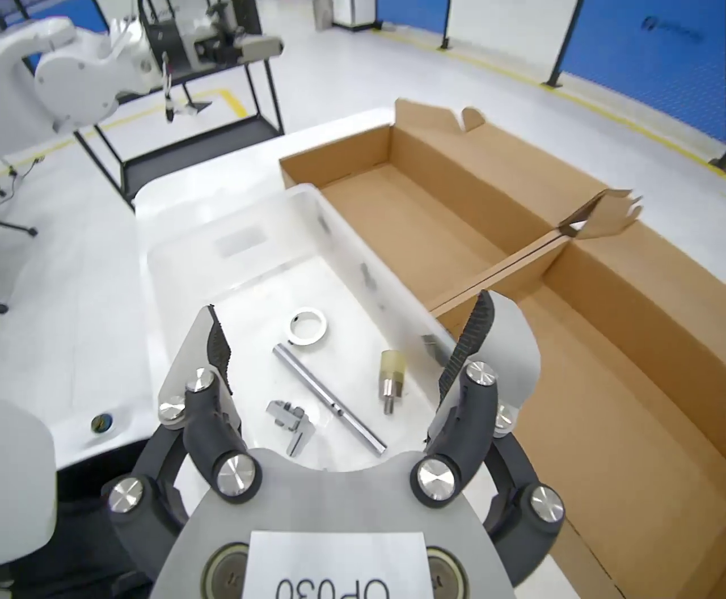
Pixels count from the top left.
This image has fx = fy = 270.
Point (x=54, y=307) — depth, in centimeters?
122.6 centimeters
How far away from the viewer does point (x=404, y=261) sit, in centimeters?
37.1 centimeters
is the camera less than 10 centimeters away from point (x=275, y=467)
yes
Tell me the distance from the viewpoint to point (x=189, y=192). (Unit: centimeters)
48.9 centimeters
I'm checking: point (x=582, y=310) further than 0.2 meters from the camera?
yes
